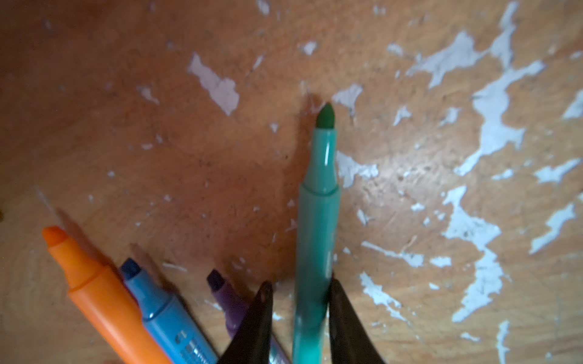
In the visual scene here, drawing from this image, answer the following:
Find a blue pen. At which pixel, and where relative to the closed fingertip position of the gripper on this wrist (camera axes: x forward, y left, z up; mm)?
[163, 314], offset (0, 60, -9)

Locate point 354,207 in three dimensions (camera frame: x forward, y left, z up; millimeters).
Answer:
(83, -24, -12)

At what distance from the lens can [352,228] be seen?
0.285 feet

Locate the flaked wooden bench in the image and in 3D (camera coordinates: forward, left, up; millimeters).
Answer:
(189,142), at (77, 40, 11)

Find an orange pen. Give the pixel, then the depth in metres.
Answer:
(104,299), 0.093 metres

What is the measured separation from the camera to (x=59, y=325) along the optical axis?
117mm

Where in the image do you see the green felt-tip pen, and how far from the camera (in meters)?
[318,220], 0.072 meters

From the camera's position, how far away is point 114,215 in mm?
89

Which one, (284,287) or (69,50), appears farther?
(284,287)

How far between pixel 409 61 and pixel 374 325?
4.52 inches

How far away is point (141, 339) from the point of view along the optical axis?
0.103 meters

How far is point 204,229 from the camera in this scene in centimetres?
9.0

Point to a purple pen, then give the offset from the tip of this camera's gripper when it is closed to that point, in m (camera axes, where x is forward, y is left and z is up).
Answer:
(228, 299), offset (-0.003, 0.030, -0.001)

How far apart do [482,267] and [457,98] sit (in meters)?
0.073

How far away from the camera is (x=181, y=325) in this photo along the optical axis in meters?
0.100

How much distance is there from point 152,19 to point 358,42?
6.5 centimetres

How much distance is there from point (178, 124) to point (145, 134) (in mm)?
14

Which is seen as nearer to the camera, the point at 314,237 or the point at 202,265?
the point at 314,237

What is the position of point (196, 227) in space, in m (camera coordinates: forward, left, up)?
(0.090, 0.044, -0.021)

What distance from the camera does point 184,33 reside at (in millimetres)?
65

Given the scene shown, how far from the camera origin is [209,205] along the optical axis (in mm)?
86

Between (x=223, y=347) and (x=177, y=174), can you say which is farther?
(x=223, y=347)
